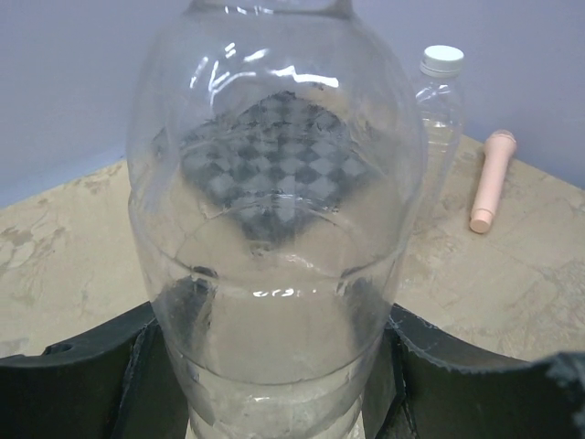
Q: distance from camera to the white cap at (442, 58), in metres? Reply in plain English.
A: It's 0.343 m away.
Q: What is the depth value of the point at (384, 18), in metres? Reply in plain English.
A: Looks like 0.713 m.
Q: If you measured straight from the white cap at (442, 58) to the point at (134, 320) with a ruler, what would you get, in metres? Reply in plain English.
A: About 0.360 m.
